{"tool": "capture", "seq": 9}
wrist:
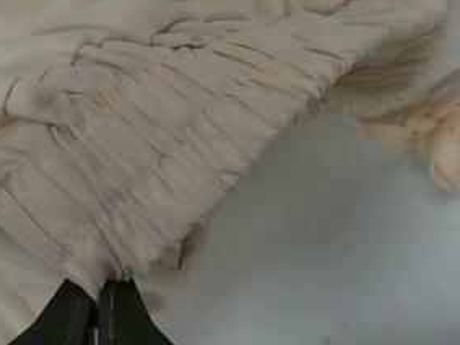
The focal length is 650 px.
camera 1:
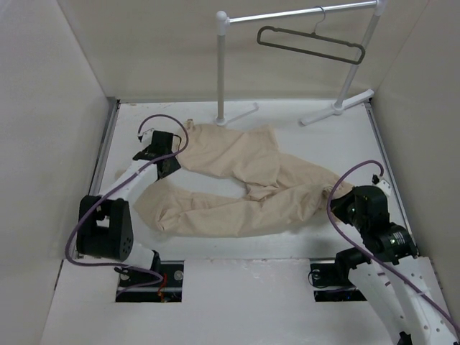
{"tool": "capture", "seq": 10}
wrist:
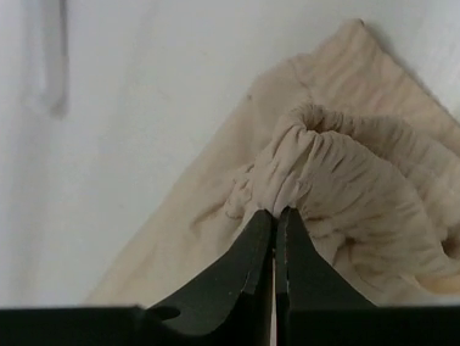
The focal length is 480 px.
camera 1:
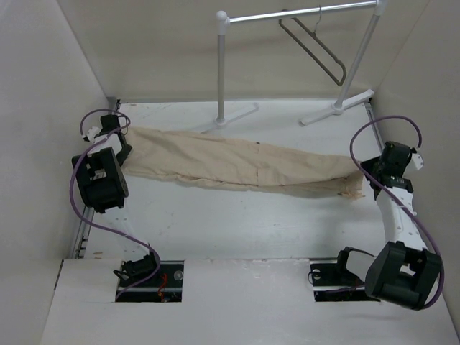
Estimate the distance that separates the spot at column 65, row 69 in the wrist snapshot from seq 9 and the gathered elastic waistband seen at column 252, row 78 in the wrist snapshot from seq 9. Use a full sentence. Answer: A straight line from the spot at column 65, row 69 in the wrist snapshot from seq 9 to the gathered elastic waistband seen at column 252, row 78 in the wrist snapshot from seq 9 would be 1.8 inches long.
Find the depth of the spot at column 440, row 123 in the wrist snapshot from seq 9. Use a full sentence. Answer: The distance from the camera to the spot at column 440, row 123 in the wrist snapshot from seq 9 is 10.1 inches.
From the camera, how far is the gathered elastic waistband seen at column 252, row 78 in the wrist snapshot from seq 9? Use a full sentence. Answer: The range from the camera to the gathered elastic waistband seen at column 252, row 78 in the wrist snapshot from seq 9 is 6.3 inches.
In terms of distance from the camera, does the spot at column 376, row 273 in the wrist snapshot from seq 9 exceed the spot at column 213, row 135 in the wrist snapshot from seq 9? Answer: Yes
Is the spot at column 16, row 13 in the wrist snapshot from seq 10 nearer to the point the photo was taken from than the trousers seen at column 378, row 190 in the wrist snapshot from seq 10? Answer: No
